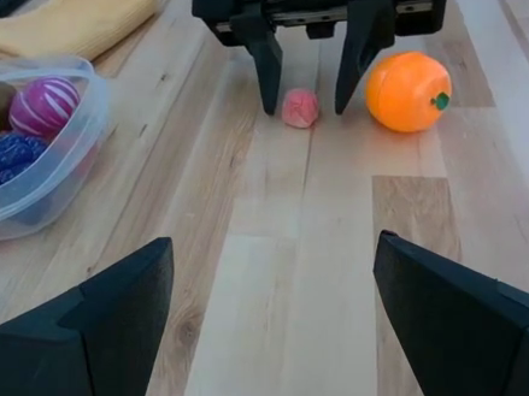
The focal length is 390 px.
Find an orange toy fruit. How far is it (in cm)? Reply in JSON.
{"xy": [409, 80], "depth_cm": 25.9}
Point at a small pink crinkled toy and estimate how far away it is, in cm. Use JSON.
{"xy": [299, 106], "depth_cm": 29.8}
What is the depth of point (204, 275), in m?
0.233
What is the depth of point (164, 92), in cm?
37.2
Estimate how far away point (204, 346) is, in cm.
20.4
